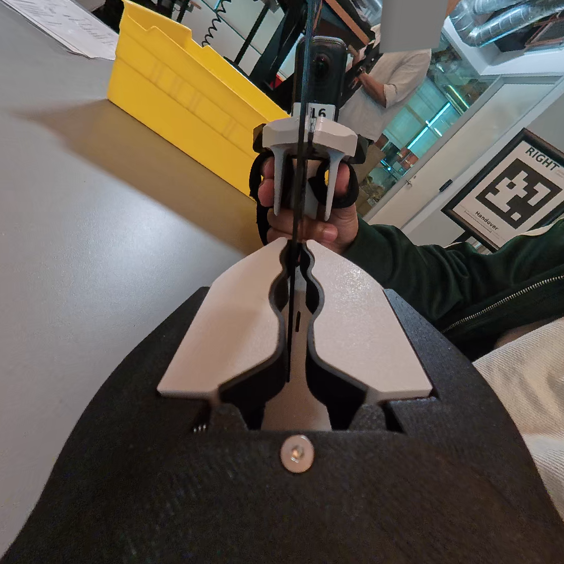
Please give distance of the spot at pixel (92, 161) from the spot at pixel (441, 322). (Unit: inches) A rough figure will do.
17 inches.
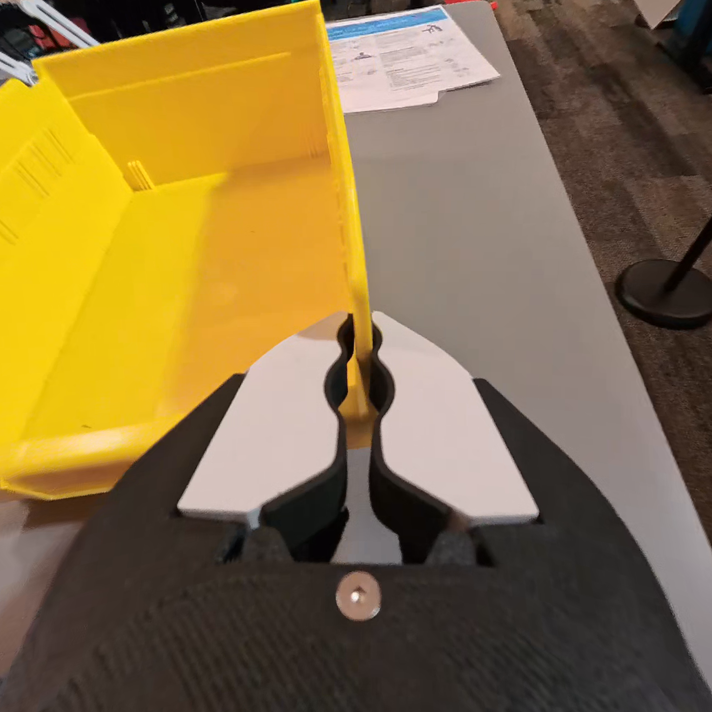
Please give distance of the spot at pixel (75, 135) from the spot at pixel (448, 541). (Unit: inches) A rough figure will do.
14 inches.
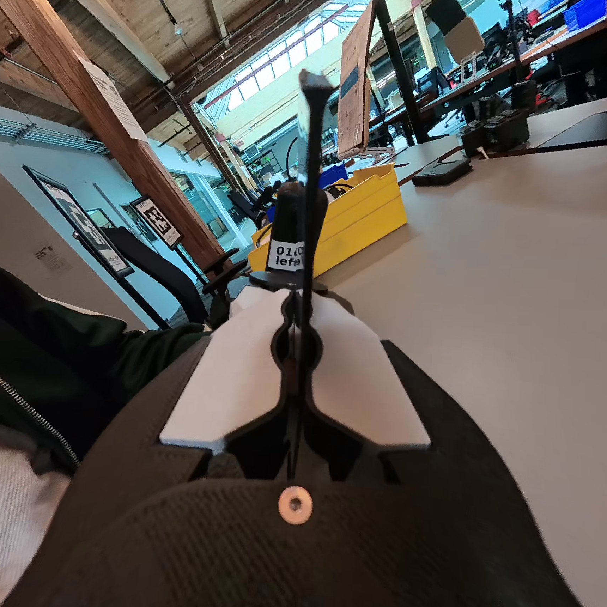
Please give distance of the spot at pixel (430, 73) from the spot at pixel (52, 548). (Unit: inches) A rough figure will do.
212 inches.
